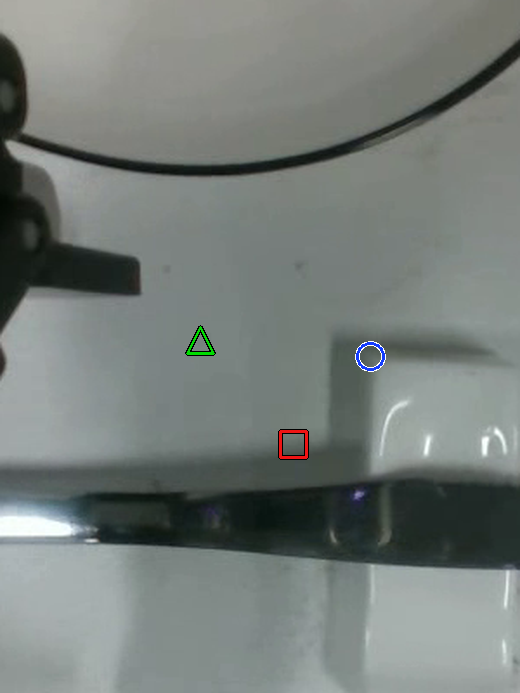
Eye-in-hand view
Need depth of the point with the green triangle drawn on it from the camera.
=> 213 millimeters
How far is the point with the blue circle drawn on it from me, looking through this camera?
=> 201 millimeters
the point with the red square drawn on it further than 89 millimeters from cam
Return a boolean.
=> True
